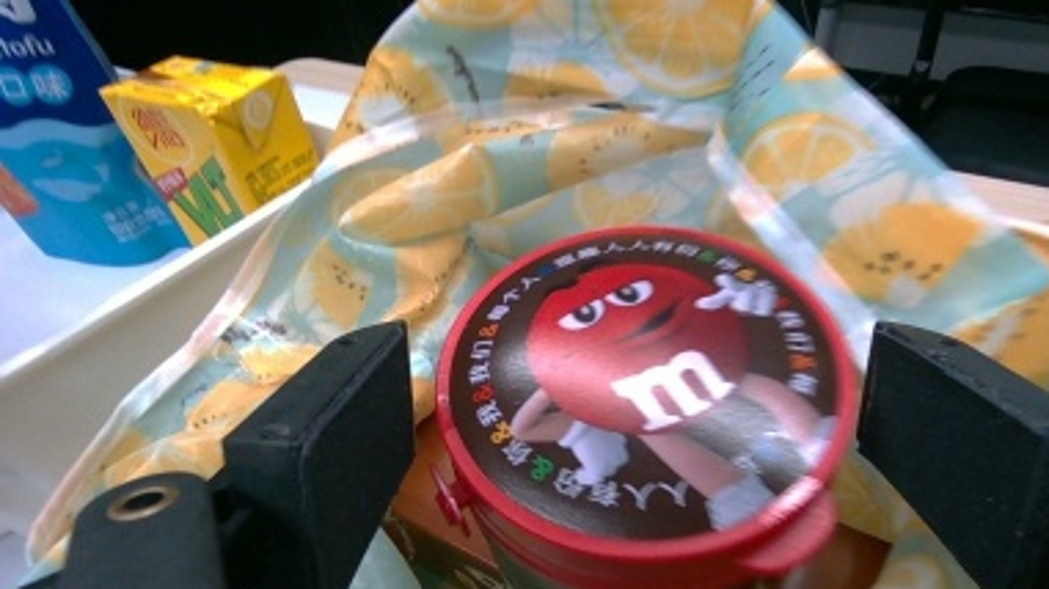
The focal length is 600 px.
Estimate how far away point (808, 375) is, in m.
0.094
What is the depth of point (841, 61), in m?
1.479
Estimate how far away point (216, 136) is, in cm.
23.6
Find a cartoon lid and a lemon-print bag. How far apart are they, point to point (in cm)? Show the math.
Cartoon lid: pixel (645, 375), depth ≈ 10.0 cm
Lemon-print bag: pixel (565, 111), depth ≈ 18.2 cm
Gap in the image plane ≈ 7.4 cm
Depth gap = 18.2 − 10.0 = 8.2 cm
Straight-line distance = √(gap in the image plane² + depth gap²) = √(7.4² + 8.2²) = 11.0 cm
